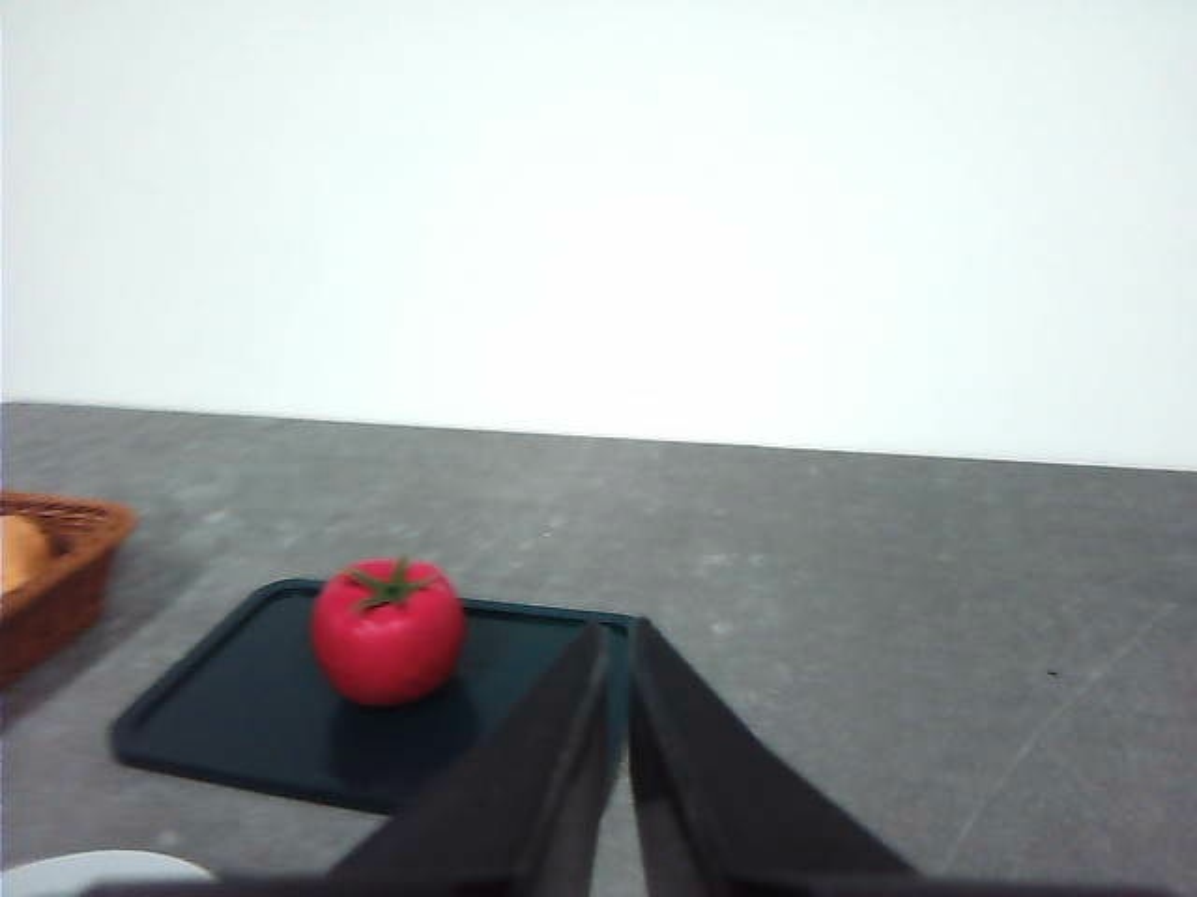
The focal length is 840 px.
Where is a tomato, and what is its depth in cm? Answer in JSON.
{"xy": [388, 630], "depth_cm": 43.2}
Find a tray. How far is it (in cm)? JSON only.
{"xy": [227, 718], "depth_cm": 45.5}
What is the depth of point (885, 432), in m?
0.745
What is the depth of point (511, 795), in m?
0.078
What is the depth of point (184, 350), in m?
0.865
